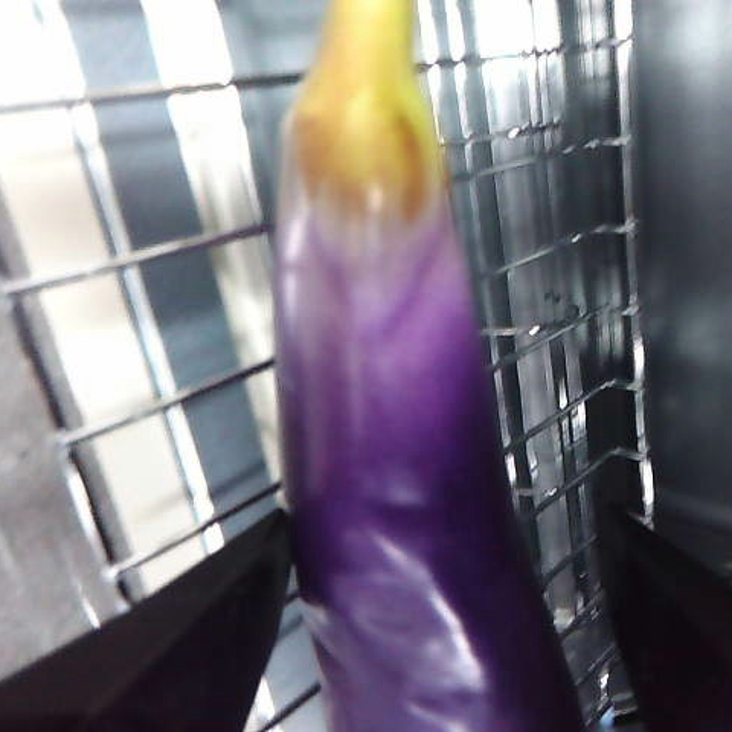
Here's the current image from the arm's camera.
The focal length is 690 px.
camera range to the eggplant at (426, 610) (centimetres) ... 11
